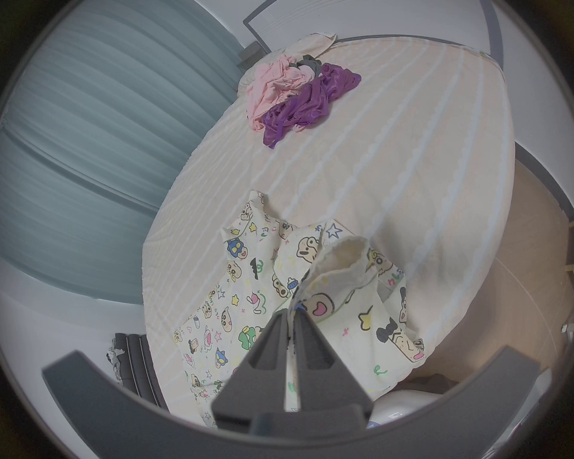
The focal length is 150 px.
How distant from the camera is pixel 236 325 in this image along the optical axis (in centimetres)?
27.5

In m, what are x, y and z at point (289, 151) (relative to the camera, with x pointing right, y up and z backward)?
(0.008, 0.196, -0.362)

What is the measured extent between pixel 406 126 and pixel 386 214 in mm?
195

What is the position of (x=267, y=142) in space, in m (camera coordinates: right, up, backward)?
(-0.054, 0.251, -0.412)

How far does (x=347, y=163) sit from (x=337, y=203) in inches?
3.28

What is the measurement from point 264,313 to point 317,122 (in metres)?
0.442

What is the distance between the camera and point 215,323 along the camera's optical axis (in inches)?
12.39

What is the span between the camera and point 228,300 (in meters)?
0.312

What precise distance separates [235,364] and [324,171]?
1.394ft

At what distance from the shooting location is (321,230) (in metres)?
0.233

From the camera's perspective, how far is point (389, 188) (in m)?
0.211

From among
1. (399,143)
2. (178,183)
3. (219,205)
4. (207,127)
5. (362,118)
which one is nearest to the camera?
(399,143)

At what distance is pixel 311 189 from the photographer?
0.953 feet

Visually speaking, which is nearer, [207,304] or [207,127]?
[207,304]

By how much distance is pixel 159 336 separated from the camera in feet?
1.562

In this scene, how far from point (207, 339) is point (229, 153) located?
0.632 meters

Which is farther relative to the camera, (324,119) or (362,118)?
(324,119)

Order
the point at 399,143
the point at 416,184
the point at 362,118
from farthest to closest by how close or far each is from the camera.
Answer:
1. the point at 362,118
2. the point at 399,143
3. the point at 416,184

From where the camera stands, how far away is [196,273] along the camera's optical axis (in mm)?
421

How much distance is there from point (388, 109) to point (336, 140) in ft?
0.473

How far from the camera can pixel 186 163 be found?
3.143ft

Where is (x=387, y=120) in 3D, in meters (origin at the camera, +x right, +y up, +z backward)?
(0.209, 0.226, -0.243)

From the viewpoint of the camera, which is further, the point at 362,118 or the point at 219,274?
the point at 219,274
